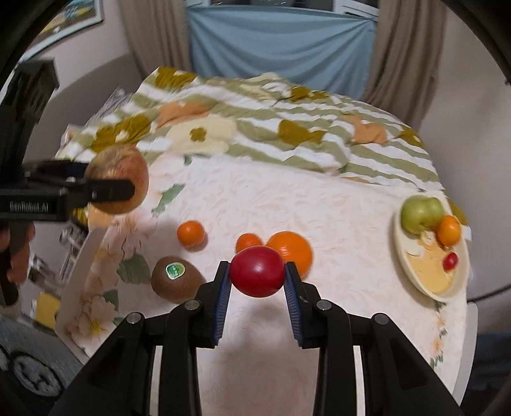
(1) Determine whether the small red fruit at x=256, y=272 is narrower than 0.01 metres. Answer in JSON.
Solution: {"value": false}
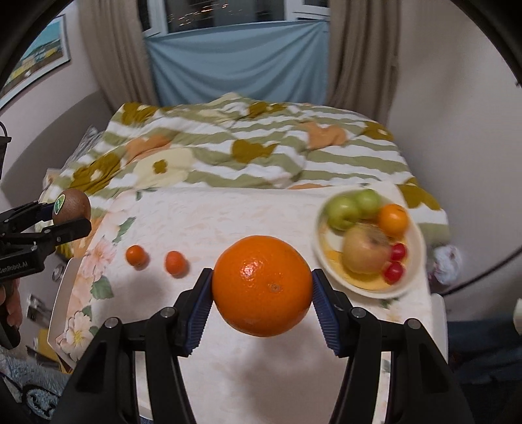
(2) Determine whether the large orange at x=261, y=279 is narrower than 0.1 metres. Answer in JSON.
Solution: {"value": true}
